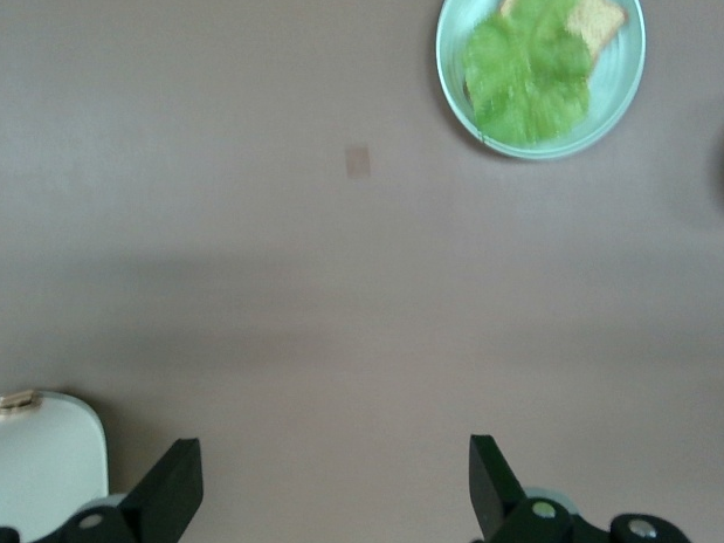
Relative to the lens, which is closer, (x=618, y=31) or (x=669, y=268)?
(x=618, y=31)

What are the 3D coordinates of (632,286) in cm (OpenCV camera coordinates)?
(28.4, 1.5, 47.1)

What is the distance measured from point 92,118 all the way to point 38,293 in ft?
0.618

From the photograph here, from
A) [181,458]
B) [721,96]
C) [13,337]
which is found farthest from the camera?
[13,337]

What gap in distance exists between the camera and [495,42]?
408 millimetres

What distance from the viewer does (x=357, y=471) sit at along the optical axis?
1.633 ft

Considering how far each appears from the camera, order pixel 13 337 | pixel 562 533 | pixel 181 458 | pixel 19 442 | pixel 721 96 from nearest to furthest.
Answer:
1. pixel 562 533
2. pixel 181 458
3. pixel 19 442
4. pixel 721 96
5. pixel 13 337

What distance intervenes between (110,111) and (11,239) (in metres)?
0.167

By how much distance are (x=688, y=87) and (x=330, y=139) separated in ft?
1.171

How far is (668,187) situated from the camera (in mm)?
456

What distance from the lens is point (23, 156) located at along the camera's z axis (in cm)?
44.6

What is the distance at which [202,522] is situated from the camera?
50.8 cm

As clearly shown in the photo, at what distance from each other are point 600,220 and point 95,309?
0.533 metres

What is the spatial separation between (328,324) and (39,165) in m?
0.327

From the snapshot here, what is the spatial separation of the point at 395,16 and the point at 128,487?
56.9cm

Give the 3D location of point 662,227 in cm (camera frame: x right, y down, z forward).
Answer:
(31.1, -4.6, 46.2)

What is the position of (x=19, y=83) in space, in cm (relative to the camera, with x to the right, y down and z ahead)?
(-32.8, -18.0, 43.5)

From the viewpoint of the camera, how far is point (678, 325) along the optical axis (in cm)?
47.8

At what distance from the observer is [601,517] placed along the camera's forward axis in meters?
0.506

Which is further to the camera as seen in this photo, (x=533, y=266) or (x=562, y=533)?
(x=533, y=266)

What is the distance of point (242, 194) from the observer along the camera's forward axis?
457 mm

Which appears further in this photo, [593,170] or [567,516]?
[593,170]

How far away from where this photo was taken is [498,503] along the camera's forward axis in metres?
0.113
